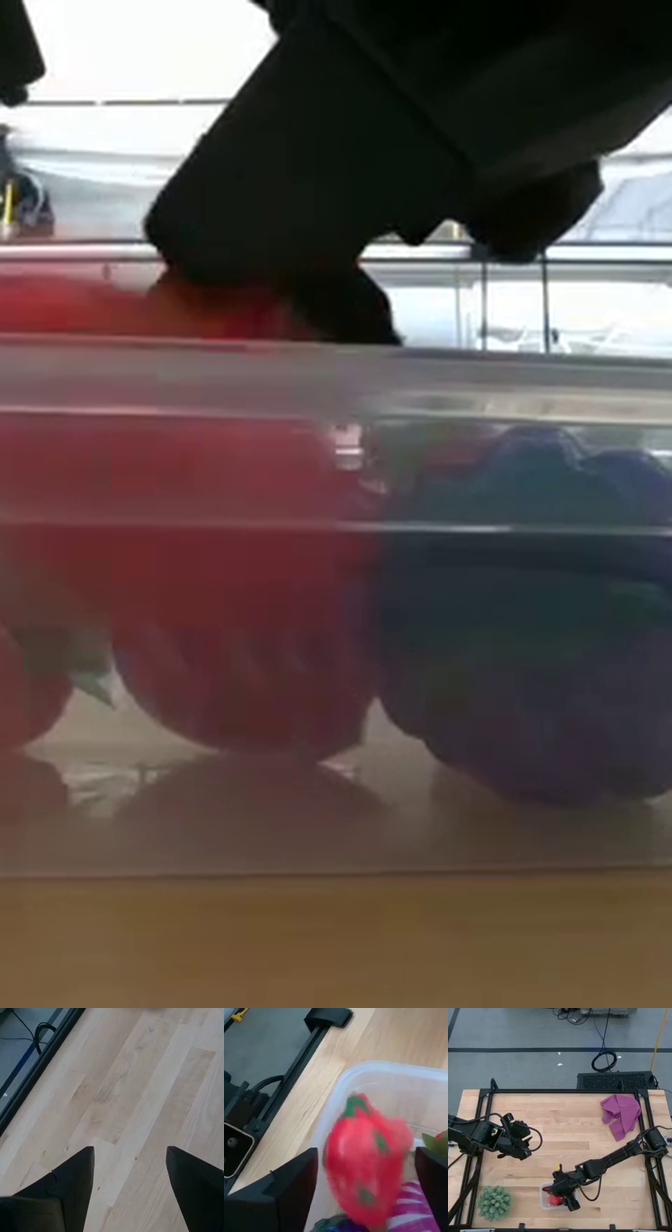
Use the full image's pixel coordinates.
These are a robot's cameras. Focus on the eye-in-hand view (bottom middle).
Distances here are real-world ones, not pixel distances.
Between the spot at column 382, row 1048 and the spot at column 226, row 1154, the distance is 18.1 cm.
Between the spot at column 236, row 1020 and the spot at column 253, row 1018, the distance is 14.4 cm.
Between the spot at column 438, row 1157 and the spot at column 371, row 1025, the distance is 18.8 cm.
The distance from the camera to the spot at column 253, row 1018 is 163.7 cm.
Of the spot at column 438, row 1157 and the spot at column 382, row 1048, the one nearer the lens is the spot at column 438, row 1157.
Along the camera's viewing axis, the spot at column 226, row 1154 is 17.7 cm out.
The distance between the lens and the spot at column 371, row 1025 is 22.8 cm.
